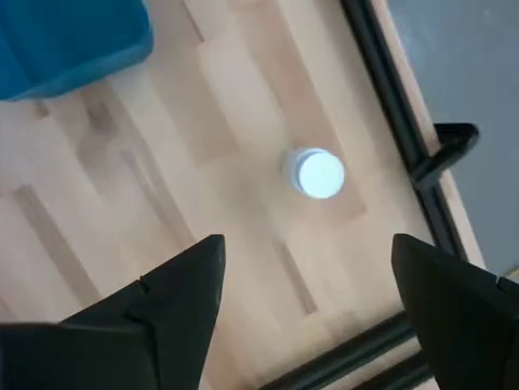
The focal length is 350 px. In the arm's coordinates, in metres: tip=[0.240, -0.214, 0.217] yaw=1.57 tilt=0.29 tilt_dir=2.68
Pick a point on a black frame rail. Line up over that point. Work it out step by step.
Black frame rail: pixel (394, 119)
Spot straight below the gripper: (262, 190)
Error right in the image ≈ 0.124 m
Error up in the image ≈ 0.068 m
Image right, in the arm's axes = (cos(yaw), sin(yaw)) = (cos(1.57), sin(1.57)) = (0.001, 1.000)
Image up, in the arm's axes = (-sin(yaw), cos(yaw)) = (-1.000, 0.001)
Move = error right * image right + error up * image up = 0.124 * (0.001, 1.000) + 0.068 * (-1.000, 0.001) = (-0.068, 0.124) m
Target = tip + move = (0.240, -0.214) + (-0.068, 0.124) = (0.172, -0.090) m
Distance to move = sqrt((-0.068)^2 + 0.124^2) = 0.141 m
Lined up already (within 0.02 m)? 0.141 >= 0.02, so no
